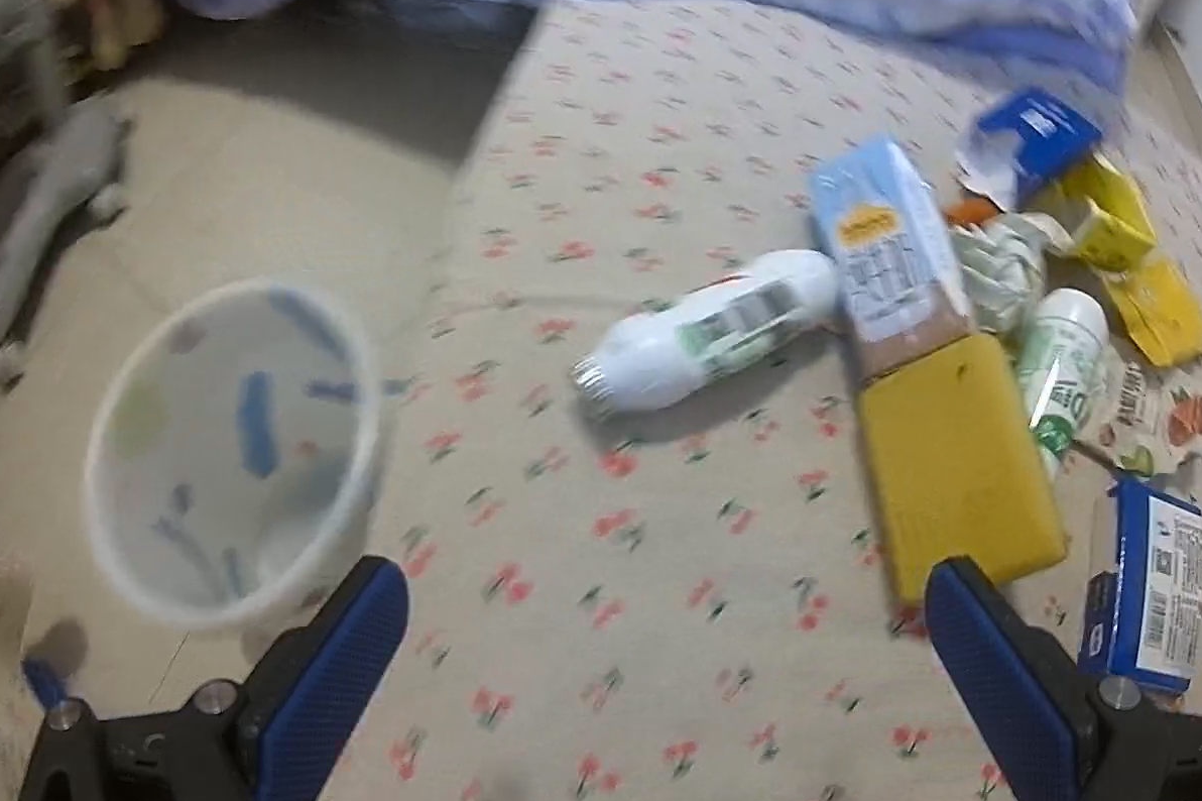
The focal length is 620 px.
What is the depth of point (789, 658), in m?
0.204
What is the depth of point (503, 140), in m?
0.338
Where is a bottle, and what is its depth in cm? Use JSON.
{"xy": [647, 362], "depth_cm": 22.2}
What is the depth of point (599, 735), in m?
0.186
